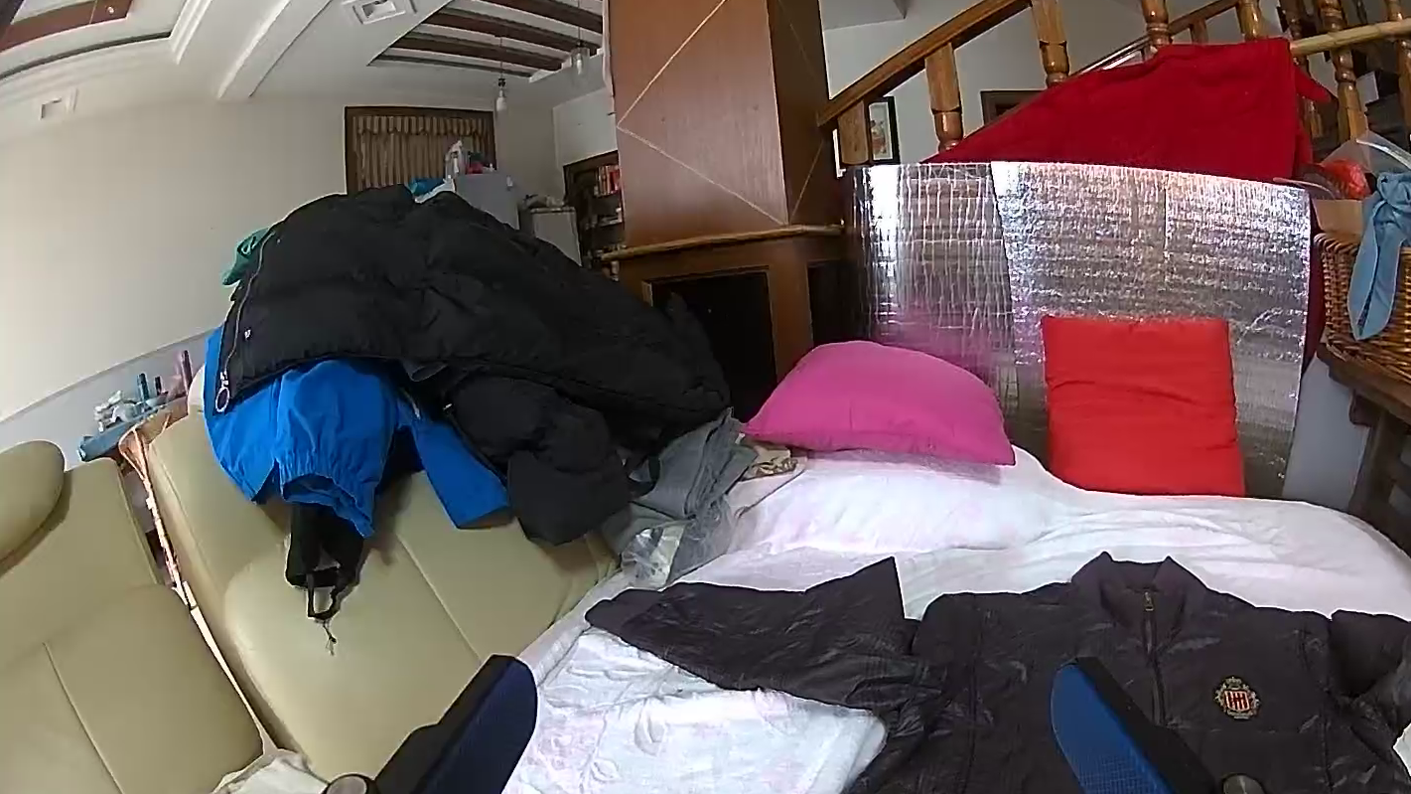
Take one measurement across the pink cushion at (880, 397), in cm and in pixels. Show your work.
True span ~ 34.7 cm
Opposite edges: (775, 389), (999, 408)
Span in the image = sqrt((999 - 775)**2 + (408 - 389)**2) = 225 px
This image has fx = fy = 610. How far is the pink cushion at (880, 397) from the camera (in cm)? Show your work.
Distance from the camera = focal length * true span / span in the image = 610 * 34.7 / 225 = 94.1 cm
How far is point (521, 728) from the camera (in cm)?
10.1
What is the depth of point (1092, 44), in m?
2.973
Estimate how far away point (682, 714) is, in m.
0.549
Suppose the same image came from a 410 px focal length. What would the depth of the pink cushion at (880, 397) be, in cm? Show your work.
Distance from the camera = focal length * true span / span in the image = 410 * 34.7 / 225 = 63.2 cm
